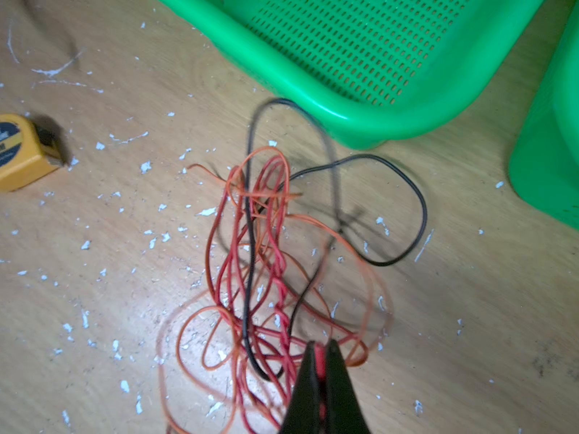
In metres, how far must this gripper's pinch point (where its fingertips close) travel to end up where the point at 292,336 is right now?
0.108

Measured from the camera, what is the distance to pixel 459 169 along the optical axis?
200 millimetres

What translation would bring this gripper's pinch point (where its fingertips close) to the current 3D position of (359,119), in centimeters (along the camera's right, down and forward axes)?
(2.5, -9.5, 2.5)

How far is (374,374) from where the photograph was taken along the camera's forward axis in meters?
0.181

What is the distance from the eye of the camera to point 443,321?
0.180 meters

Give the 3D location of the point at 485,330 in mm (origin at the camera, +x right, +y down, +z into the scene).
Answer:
(155, 84, 174)

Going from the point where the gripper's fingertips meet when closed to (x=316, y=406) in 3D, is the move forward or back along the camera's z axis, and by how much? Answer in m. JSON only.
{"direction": "back", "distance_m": 0.027}

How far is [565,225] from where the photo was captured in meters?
0.179

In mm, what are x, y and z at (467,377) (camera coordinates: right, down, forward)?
(136, 115, 171)

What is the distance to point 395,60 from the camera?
22.3cm

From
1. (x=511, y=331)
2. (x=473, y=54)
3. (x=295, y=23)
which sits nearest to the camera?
(x=473, y=54)

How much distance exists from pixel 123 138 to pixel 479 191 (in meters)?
0.330

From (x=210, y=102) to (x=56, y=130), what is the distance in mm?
148

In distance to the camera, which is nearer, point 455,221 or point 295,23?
point 455,221

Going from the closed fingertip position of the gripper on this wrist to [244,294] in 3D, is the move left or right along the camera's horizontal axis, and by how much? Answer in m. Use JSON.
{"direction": "left", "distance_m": 0.046}

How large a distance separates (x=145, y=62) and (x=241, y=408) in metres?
0.312

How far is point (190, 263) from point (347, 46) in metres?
0.240

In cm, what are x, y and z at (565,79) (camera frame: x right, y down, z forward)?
(14.7, -6.9, 11.0)

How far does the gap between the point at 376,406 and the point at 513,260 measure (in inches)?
6.15

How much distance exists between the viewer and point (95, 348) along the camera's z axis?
21.5 cm

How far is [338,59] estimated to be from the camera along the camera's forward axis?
0.233 m

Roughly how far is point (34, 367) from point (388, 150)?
33.3cm

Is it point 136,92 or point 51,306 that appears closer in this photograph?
point 51,306

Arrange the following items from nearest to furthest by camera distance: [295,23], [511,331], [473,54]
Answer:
[473,54] < [511,331] < [295,23]

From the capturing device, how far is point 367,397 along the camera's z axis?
0.586ft

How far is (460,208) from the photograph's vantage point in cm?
19.4

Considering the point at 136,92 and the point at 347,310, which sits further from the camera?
the point at 136,92
